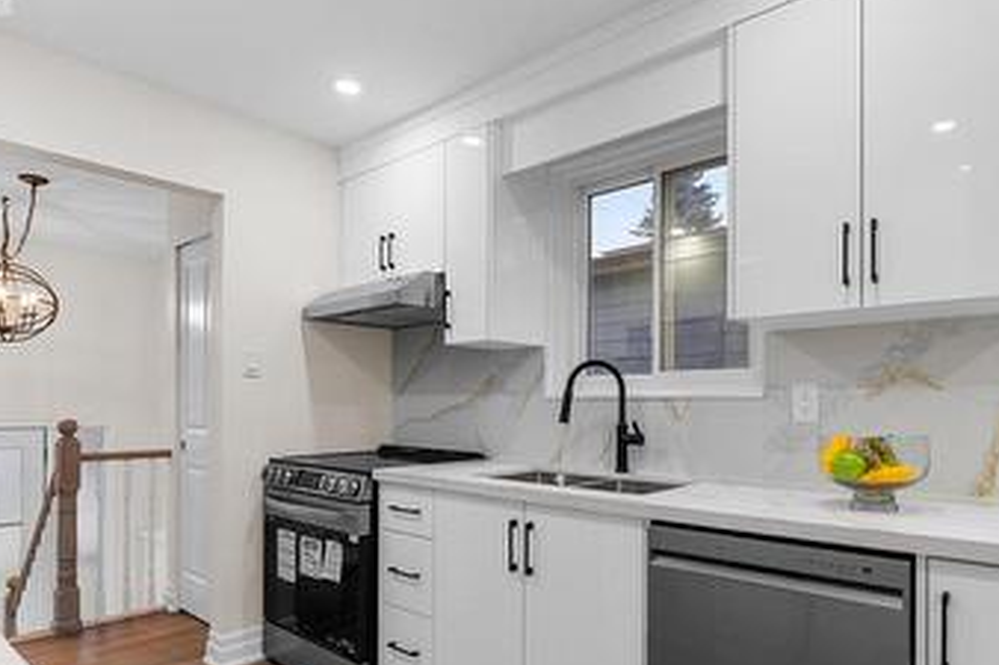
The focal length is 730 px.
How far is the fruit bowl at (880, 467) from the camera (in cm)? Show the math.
Endpoints: (819, 465), (929, 465)
Real size ~ 27.6 cm
Size in pixels = 929 - 819 = 110 px
Depth = focal length * real size / size in pixels = 730 * 27.6 / 110 = 183.2 cm
